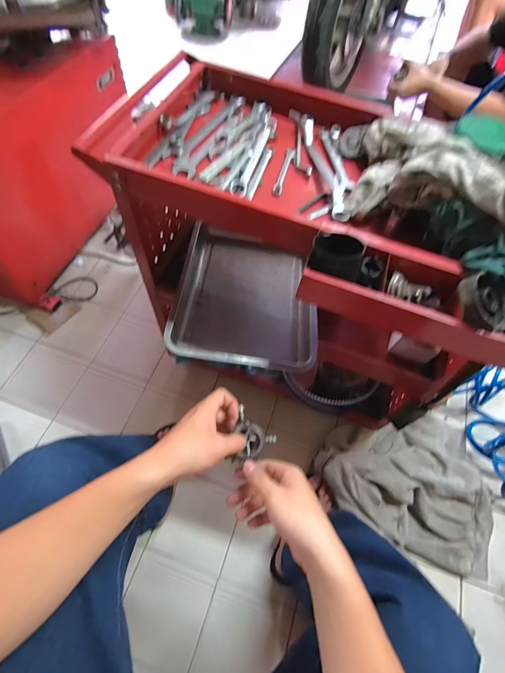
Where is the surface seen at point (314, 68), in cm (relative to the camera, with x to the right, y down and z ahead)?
(19.3, -82.8, 104.0)

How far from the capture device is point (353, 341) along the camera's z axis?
2.775 ft

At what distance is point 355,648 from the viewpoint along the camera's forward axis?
1.040 ft

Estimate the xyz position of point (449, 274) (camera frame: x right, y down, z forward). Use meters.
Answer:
(0.259, -0.081, 0.443)

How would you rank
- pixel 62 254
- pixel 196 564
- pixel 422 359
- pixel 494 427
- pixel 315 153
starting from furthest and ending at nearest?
pixel 62 254 → pixel 494 427 → pixel 196 564 → pixel 422 359 → pixel 315 153

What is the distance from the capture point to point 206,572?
0.825 metres

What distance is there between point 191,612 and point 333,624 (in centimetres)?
61.4

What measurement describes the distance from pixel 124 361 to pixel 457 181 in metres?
0.988

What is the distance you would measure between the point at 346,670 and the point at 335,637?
0.079ft

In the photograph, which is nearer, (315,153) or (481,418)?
(315,153)

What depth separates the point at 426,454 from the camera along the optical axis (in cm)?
95.8

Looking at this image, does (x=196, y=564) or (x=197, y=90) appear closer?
(x=197, y=90)

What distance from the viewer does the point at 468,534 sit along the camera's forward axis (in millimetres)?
897

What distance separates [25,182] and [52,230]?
0.175 metres

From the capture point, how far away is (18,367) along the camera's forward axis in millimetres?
1024

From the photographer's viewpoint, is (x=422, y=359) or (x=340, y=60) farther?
(x=340, y=60)

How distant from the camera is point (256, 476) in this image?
41.4cm

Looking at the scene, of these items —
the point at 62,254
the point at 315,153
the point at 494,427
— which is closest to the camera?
the point at 315,153

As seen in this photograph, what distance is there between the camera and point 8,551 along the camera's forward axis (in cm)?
32.0

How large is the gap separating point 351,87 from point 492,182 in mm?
1222

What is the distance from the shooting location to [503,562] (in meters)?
0.871

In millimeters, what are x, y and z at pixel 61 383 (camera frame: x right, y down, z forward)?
(-578, 143, 1018)

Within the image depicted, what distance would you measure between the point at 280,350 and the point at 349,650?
1.535 feet
